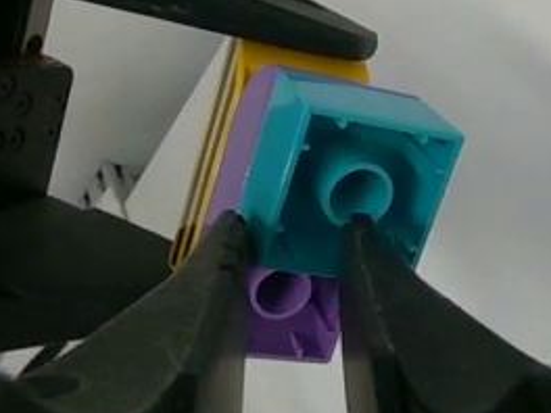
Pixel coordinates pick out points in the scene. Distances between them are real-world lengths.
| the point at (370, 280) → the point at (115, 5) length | 8.2 centimeters. |
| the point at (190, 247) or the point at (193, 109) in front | The point at (190, 247). |
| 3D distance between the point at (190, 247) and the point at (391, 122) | 6.1 centimeters. |
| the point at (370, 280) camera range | 10.9 centimeters. |
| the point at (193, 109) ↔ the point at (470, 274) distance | 36.5 centimeters. |
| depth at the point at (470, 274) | 45.1 centimeters. |
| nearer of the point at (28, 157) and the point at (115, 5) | The point at (115, 5). |
